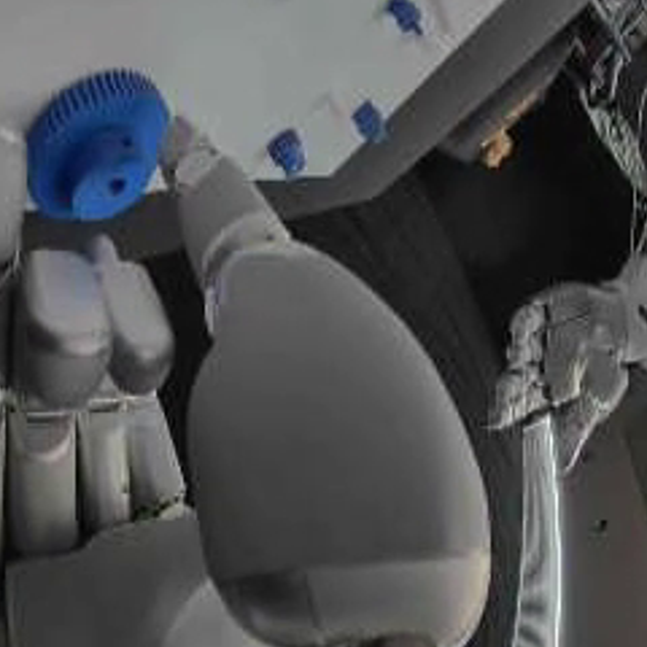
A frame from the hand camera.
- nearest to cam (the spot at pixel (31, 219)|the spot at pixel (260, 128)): spot at pixel (31, 219)
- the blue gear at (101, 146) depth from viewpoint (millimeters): 98
